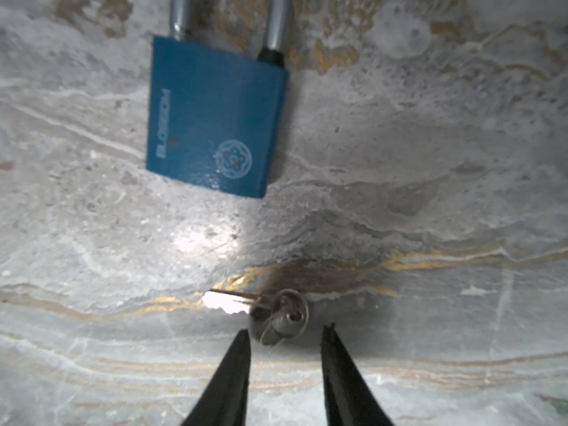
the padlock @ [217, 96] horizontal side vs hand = left
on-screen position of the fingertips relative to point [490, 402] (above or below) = above
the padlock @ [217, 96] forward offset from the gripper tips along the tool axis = 0.7 centimeters
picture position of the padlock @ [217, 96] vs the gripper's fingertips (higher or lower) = higher
